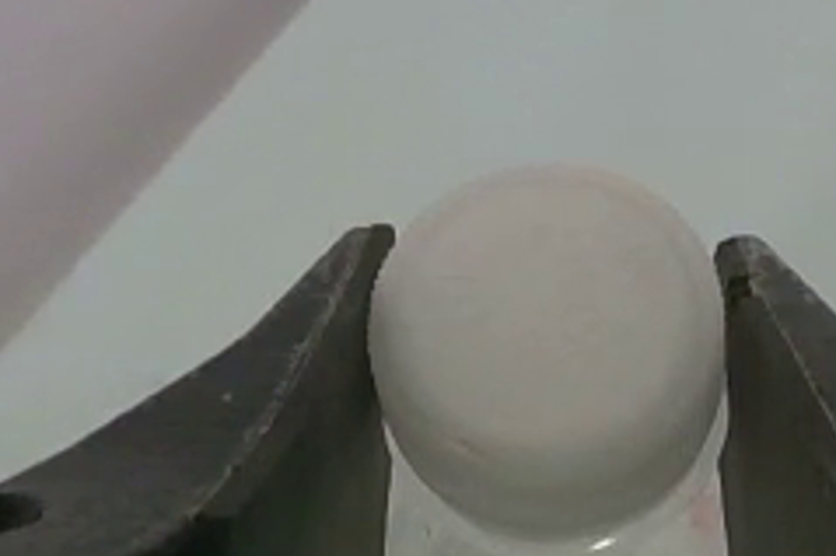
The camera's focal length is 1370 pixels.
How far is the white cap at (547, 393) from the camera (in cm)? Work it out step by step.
Real size ≈ 3.3 cm
Opposite edges: (547, 169), (547, 536)
Size in the image = 536 − 169 = 367 px
Distance from the camera = focal length × real size / size in the image = 1370 × 3.3 / 367 = 12.3 cm
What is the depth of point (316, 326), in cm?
11.2
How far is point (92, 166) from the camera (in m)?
0.821
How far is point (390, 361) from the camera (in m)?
0.122
